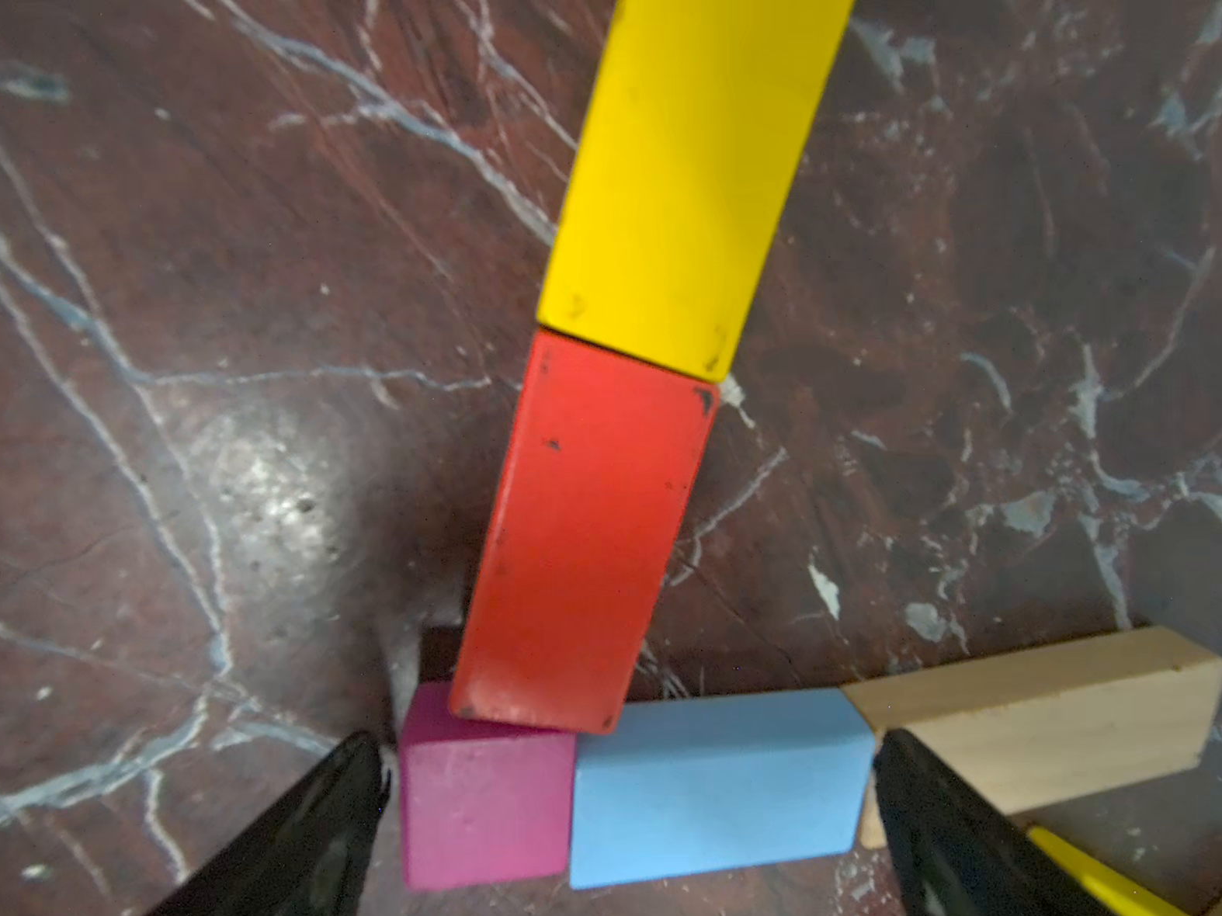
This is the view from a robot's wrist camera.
Where along the depth axis is the yellow bar near (x=684, y=177), counting from the camera? Answer in a sentence.
The range from the camera to the yellow bar near (x=684, y=177) is 72 mm.
how far is the magenta cube near (x=482, y=798) from the yellow bar near (x=684, y=177) in real life
Answer in a sentence.
The segment joining the yellow bar near (x=684, y=177) and the magenta cube has a length of 99 mm.
How much is the width of the red block near (x=587, y=532)? Answer in a sentence.
The breadth of the red block near (x=587, y=532) is about 29 mm.
Which is at less depth: the plain-wood bar near (x=1039, y=719) or the red block near (x=587, y=532)? Answer in a sentence.
From the camera's viewpoint, the closer of the plain-wood bar near (x=1039, y=719) and the red block near (x=587, y=532) is the red block.
Roughly how long would you say the red block near (x=587, y=532) is? Answer in a sentence.
Measured end to end, the red block near (x=587, y=532) is approximately 60 mm.
